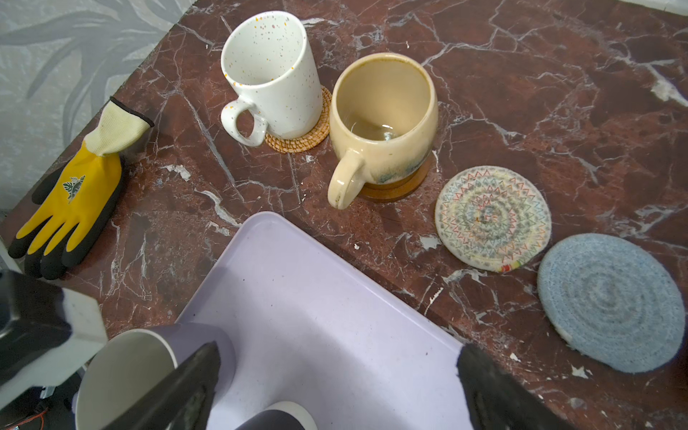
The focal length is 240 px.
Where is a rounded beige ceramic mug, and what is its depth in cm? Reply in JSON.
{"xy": [383, 111], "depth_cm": 26.6}
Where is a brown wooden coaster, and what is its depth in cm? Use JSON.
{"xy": [392, 191], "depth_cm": 26.9}
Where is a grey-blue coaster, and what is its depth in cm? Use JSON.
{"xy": [610, 296], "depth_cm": 21.3}
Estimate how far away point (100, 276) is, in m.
0.318
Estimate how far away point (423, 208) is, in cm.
27.0
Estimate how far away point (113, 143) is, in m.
0.332
